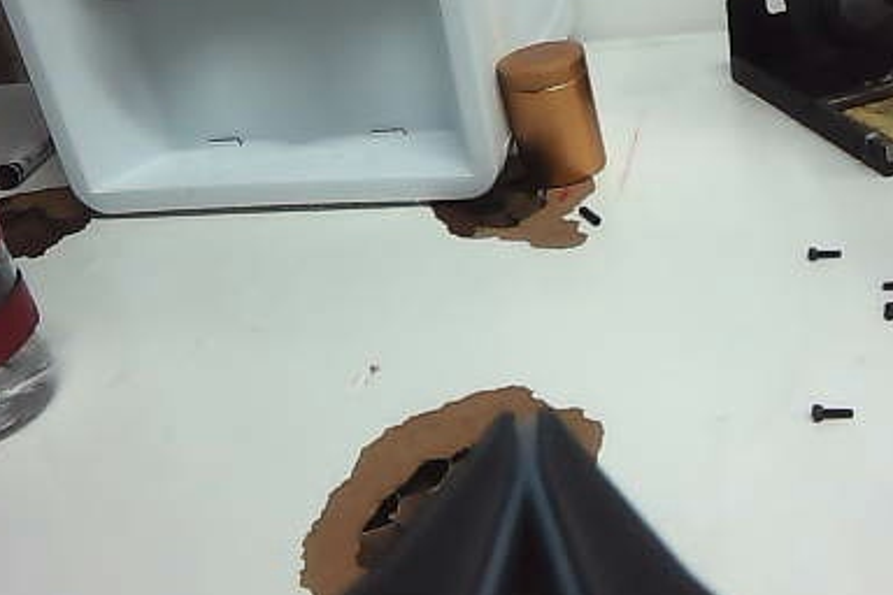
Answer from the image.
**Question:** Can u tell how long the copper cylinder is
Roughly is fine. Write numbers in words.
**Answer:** Eight centimetres

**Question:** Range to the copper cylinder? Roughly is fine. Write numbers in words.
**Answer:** Fifty-four centimetres

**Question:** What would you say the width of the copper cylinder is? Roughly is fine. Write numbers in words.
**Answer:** Five centimetres

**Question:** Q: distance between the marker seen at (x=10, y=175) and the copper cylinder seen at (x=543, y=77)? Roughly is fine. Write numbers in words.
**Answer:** Thirty-seven centimetres

